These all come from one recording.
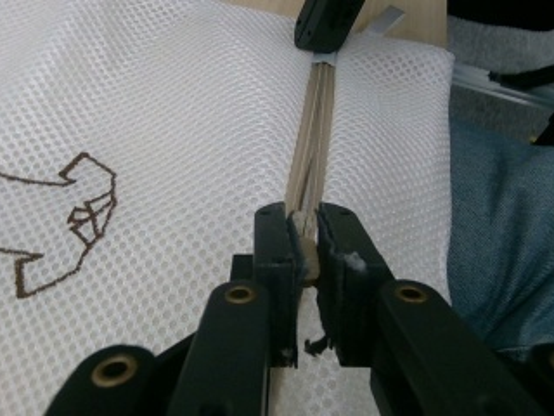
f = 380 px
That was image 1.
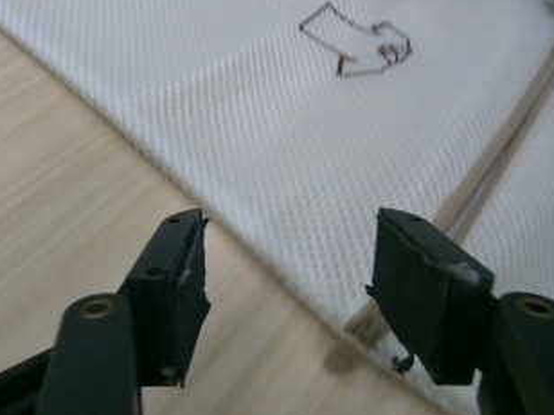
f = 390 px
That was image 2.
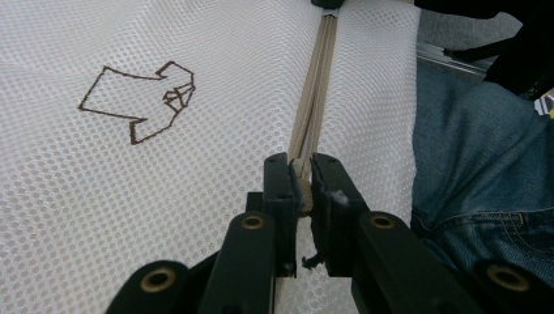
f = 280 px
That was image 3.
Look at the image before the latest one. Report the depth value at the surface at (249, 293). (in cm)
The camera is 15.5 centimetres from the surface at (249, 293).

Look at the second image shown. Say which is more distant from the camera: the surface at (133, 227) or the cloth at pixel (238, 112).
I'd go with the cloth at pixel (238, 112).

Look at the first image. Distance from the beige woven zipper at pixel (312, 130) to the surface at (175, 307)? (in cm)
I get 10.1 centimetres.

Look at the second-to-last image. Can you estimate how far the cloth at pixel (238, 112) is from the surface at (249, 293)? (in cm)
Somewhere around 9.4 centimetres.

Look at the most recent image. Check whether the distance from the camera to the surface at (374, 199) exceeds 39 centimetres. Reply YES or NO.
NO.

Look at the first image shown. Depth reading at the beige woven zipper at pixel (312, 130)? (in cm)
That's 18.1 centimetres.

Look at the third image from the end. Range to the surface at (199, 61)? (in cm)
I'd say 19.7 centimetres.

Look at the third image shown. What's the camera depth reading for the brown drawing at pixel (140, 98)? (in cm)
The brown drawing at pixel (140, 98) sits about 17.5 centimetres away.

